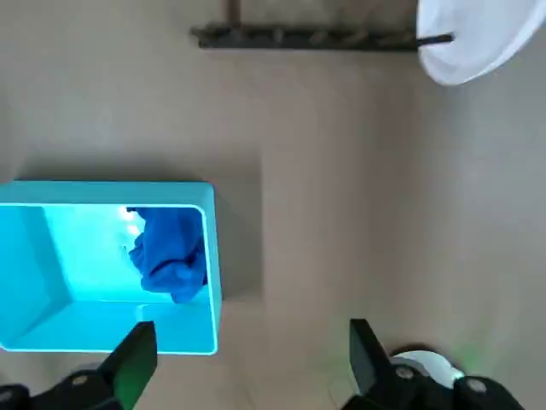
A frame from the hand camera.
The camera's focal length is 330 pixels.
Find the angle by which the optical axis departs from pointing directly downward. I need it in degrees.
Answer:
24
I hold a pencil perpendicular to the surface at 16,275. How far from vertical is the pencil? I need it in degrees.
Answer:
81
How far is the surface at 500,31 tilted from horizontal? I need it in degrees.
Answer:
78
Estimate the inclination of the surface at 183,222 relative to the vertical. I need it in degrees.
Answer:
50
